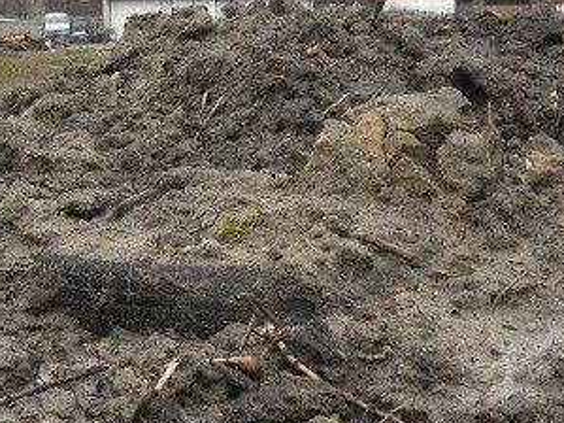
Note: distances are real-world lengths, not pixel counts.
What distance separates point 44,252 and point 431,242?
2191mm

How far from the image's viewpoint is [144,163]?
9.90m

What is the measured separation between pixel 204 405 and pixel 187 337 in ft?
4.42

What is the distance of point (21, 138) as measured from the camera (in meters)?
10.7

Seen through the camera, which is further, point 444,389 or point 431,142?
point 431,142

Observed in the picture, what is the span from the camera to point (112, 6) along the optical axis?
52.6m

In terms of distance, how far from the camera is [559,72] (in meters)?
10.7

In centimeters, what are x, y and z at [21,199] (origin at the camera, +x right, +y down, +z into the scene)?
(-173, -8, 919)

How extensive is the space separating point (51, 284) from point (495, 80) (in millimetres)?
3751

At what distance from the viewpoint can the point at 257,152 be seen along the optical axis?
9388mm

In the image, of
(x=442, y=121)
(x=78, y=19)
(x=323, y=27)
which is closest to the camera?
(x=442, y=121)

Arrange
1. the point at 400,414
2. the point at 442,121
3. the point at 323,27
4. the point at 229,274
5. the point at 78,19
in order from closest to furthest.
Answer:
the point at 400,414, the point at 229,274, the point at 442,121, the point at 323,27, the point at 78,19

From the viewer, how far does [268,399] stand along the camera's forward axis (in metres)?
5.85

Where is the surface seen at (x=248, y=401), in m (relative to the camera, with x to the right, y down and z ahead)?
(-0.14, 0.79, 5.81)

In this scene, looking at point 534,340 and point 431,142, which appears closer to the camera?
point 534,340

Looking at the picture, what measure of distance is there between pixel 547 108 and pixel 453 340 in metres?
3.50

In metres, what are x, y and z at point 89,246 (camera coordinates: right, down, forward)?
(-1.09, 0.20, 7.85)

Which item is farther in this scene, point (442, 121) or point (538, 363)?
point (442, 121)

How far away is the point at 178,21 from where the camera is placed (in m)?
12.6

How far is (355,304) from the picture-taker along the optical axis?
23.3ft

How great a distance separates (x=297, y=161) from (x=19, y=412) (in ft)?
11.5

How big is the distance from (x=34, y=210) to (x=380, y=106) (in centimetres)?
233

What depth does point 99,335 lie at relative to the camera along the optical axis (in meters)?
7.37
